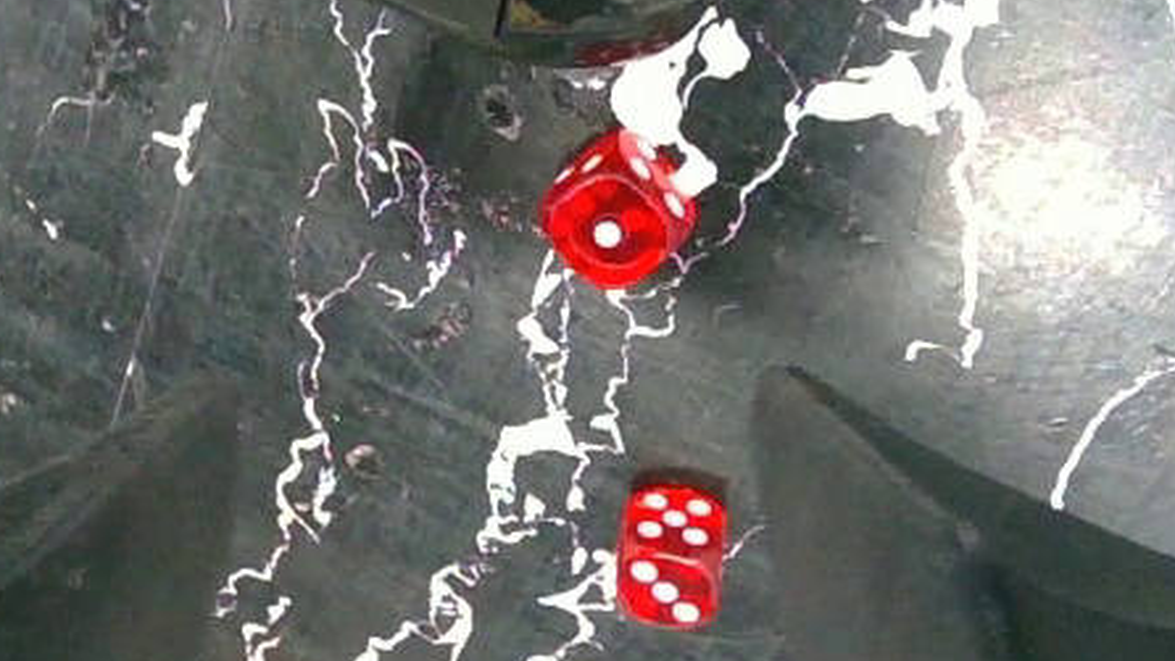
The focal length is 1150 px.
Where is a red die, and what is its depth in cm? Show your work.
Pixel: (615, 211)
Opposite edges: (567, 260), (666, 162)
Span in the image = sqrt((666 - 567)^2 + (260 - 162)^2) = 139 px
Real span ≈ 2.1 cm
Distance = focal length * real span / span in the image = 1150 * 2.1 / 139 = 17.4 cm
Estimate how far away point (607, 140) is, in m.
0.172
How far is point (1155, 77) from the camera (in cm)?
15.7
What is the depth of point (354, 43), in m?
0.182
